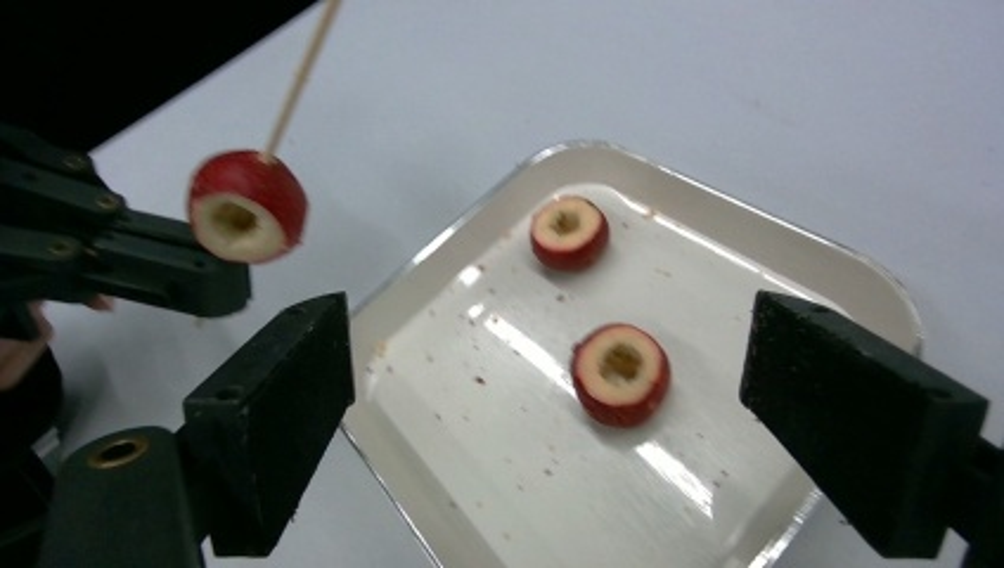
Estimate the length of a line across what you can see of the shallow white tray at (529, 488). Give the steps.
Actual span: about 15.0 cm
Edge pixels: (420, 254), (804, 511)
Apparent span = sqrt((804 - 420)^2 + (511 - 254)^2) = 462 px
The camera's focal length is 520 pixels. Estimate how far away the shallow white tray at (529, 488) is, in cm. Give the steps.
Depth = focal length * actual span / apparent span = 520 * 15.0 / 462 = 16.9 cm
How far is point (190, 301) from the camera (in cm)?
15.5
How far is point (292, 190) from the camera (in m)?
0.14
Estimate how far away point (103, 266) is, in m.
0.15
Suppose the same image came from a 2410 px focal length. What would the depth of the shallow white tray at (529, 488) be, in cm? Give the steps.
Depth = focal length * actual span / apparent span = 2410 * 15.0 / 462 = 78.2 cm
